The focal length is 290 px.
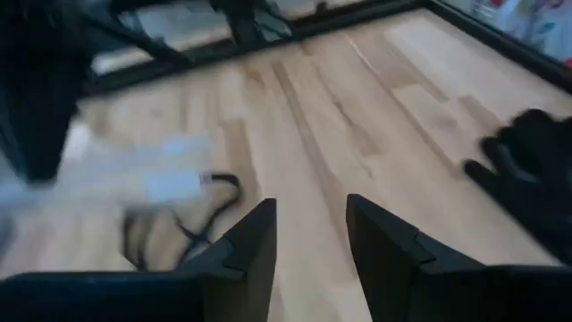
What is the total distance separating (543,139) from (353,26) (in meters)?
0.405

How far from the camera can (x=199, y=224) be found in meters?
0.329

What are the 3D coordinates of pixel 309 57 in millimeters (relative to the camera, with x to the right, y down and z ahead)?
(47, -189, 532)

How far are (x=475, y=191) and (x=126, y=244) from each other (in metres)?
0.380

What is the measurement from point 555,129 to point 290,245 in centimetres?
29.5

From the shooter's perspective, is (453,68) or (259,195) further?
(453,68)

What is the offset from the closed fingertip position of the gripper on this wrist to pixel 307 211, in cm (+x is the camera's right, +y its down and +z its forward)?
(1.5, 3.6, 20.6)

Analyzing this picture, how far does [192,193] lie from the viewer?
1.186ft

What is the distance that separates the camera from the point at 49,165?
0.506ft

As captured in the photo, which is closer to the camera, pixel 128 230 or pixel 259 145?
pixel 128 230

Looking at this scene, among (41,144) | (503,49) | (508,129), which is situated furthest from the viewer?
(503,49)

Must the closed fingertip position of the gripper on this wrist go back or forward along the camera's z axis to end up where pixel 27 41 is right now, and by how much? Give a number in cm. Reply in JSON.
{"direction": "forward", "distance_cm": 3.0}

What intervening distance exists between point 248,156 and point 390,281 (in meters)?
0.327

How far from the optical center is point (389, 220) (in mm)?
82

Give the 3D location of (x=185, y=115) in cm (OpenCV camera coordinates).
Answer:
(-16.1, -7.4, 47.6)

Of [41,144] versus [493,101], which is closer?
[41,144]

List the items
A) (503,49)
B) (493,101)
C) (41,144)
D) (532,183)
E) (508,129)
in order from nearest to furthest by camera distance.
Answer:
(41,144) < (532,183) < (508,129) < (493,101) < (503,49)

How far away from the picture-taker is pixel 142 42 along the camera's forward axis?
528mm

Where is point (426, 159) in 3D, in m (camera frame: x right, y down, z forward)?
(0.165, -0.001, 0.334)

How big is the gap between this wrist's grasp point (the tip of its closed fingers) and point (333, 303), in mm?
177

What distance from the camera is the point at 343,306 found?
0.247 m

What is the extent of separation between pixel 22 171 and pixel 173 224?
0.198 metres

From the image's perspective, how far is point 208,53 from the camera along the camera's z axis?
575 mm

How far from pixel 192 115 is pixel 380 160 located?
0.301 meters

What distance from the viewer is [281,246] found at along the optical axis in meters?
0.293

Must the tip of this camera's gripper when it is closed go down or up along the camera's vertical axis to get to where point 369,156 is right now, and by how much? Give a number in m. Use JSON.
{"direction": "up", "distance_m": 0.023}

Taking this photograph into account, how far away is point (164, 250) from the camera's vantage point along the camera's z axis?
1.027ft
